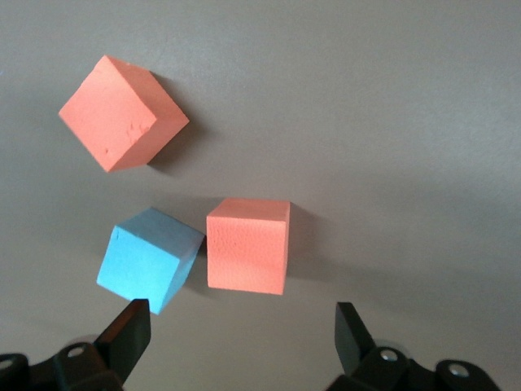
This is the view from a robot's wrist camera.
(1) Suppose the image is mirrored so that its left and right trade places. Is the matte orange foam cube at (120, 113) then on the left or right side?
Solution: right
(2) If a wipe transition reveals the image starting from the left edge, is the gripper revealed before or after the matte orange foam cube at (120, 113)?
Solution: after
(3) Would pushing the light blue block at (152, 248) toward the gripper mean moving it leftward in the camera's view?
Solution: no
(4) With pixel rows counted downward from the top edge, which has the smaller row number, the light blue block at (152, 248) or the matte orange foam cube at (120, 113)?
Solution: the matte orange foam cube
